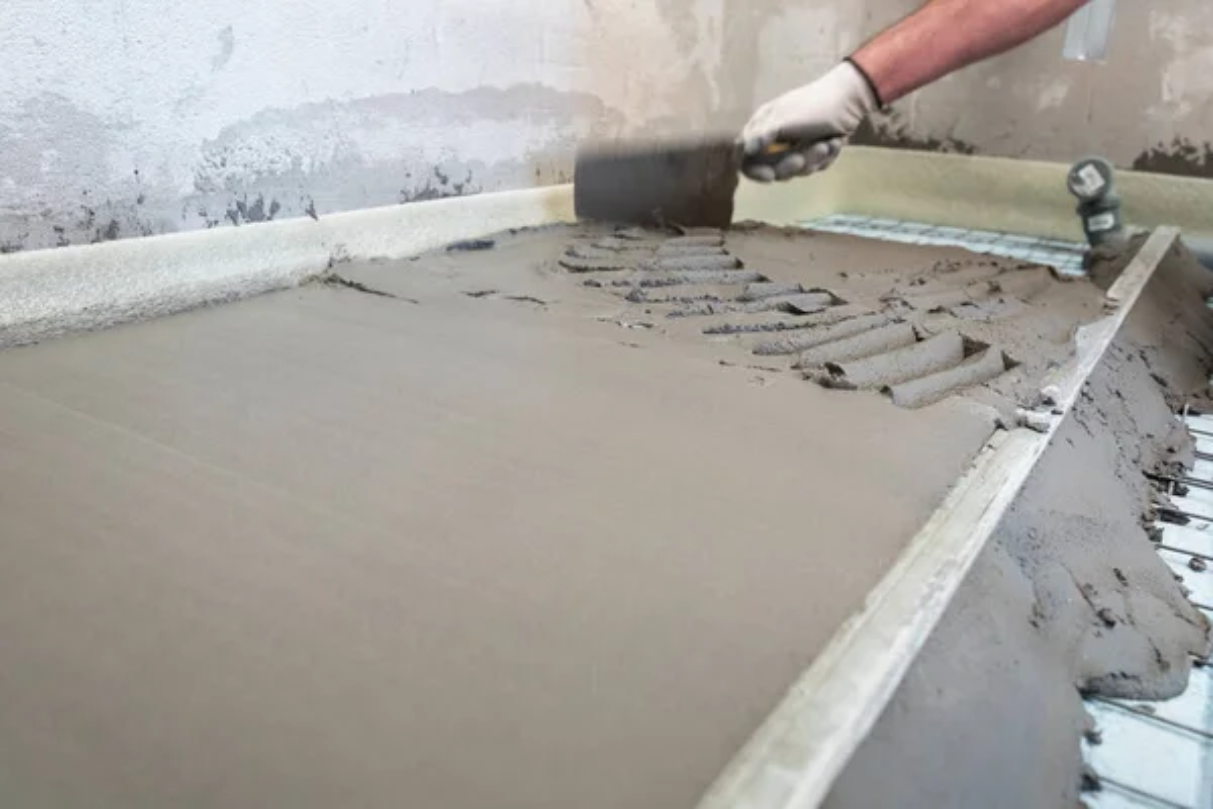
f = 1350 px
How far away from the viewer does the white work glove located at (x=807, y=126) sit? Reply in plain English.
=> The camera is 50.9 in from the white work glove located at (x=807, y=126).
Depth-wise, the metal trowel located at (x=662, y=183) or point (x=1116, y=632): which comes first? Reply in plain English.
=> Point (x=1116, y=632) sits closer.
which is nearer, point (x=459, y=187) or point (x=680, y=524)
Reply in plain English.
=> Point (x=680, y=524), by the look of it.
Find the distance between point (x=140, y=553) and the camera. Reply in plain English.
=> Close to 30.4 in.
